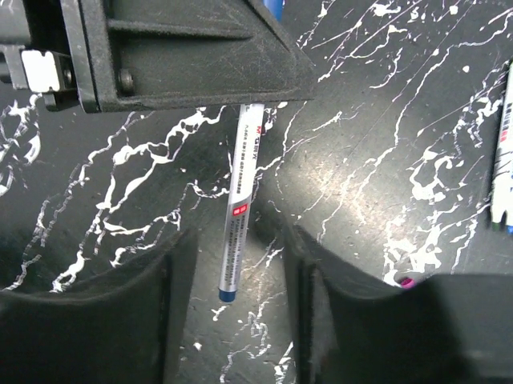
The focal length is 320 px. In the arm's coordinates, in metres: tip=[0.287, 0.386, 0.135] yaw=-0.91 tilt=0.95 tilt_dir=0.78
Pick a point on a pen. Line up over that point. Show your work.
Pen: at (252, 112)
Going straight down, the gripper lands at: (239, 230)
Error right in the image ≈ 0.009 m
Error up in the image ≈ 0.050 m
Image right, in the arm's axes = (cos(yaw), sin(yaw)) = (cos(-0.91), sin(-0.91)) = (0.614, -0.790)
Image up, in the arm's axes = (-sin(yaw), cos(yaw)) = (0.790, 0.614)
Move = error right · image right + error up · image up = 0.009 · (0.614, -0.790) + 0.050 · (0.790, 0.614) = (0.045, 0.024) m
Target = tip + move = (0.287, 0.386) + (0.045, 0.024) = (0.332, 0.410) m
Length of the move = √(0.045² + 0.024²) = 0.051 m
Lined up to begin with (within 0.02 m)? 0.051 ≥ 0.02, so no
